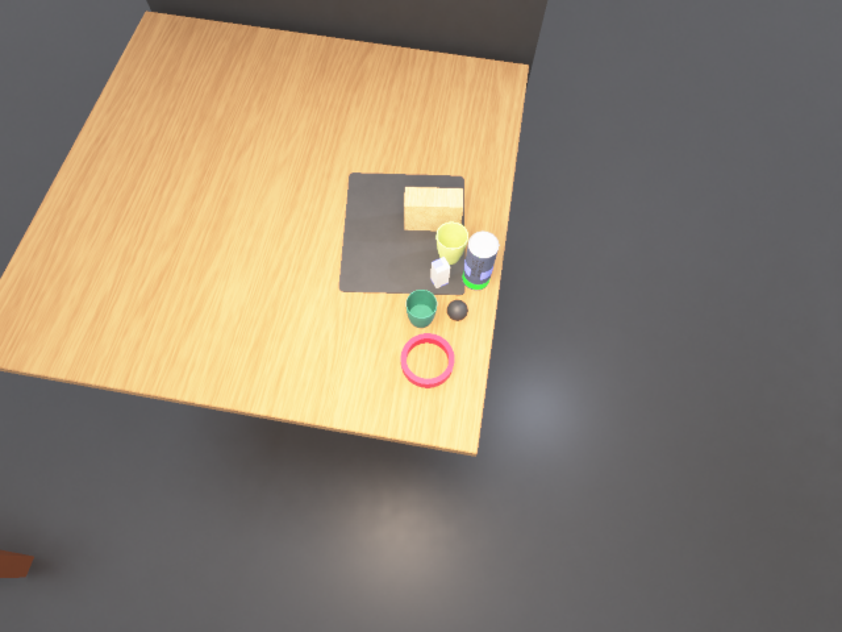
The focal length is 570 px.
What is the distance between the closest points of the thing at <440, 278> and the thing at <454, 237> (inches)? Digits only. 0.5
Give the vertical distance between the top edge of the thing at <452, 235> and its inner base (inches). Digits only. 2.9
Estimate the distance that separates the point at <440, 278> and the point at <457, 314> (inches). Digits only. 3.0
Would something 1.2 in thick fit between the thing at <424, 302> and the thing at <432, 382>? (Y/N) N.
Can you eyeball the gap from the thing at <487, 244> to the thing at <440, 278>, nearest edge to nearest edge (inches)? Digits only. 1.1
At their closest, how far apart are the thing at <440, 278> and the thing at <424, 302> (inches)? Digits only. 1.5
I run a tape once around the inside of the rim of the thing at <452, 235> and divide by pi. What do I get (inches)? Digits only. 2.2
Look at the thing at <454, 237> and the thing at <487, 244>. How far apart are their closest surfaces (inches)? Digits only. 0.6
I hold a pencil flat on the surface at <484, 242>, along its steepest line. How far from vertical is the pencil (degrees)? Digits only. 90
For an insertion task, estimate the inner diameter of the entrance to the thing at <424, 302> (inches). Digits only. 2.1
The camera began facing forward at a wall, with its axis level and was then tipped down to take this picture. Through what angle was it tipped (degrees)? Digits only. 66
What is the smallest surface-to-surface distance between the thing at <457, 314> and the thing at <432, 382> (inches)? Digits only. 1.7
